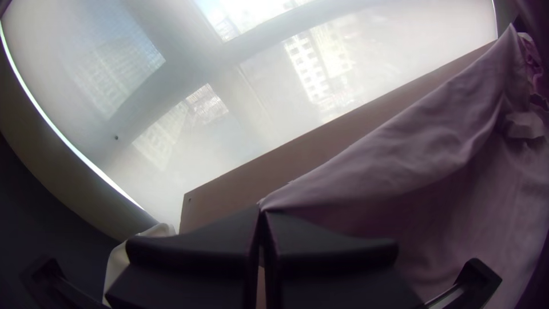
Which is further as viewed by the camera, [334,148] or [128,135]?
[128,135]

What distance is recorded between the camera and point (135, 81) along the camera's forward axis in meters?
0.397

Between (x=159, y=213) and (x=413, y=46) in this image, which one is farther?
(x=159, y=213)

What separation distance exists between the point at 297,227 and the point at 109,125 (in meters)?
0.616

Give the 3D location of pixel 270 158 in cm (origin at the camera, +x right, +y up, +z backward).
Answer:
(1.9, 0.0, -36.5)

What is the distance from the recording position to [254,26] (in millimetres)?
365

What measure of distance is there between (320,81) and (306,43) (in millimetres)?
103

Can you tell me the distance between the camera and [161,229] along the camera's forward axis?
374mm

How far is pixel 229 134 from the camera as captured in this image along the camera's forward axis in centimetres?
51.9

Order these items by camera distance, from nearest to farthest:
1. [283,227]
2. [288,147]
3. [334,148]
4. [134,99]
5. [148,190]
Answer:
[283,227] < [334,148] < [288,147] < [134,99] < [148,190]

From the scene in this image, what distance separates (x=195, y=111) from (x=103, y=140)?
0.341 m

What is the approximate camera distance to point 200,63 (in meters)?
0.401

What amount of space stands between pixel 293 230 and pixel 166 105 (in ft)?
1.598

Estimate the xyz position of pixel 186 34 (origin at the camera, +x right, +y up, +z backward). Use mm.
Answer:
(-165, 276, -353)

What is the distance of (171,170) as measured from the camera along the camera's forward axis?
0.580 m

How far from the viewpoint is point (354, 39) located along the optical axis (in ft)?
1.277

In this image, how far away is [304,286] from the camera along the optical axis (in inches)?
1.43

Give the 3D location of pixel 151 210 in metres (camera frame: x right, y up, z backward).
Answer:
(-0.451, -0.216, -0.711)

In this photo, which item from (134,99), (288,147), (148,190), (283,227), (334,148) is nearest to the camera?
(283,227)

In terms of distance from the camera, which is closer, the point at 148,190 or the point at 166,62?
the point at 166,62

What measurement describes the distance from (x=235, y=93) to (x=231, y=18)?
184 millimetres

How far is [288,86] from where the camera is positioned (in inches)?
17.94

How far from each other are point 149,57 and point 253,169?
0.360m
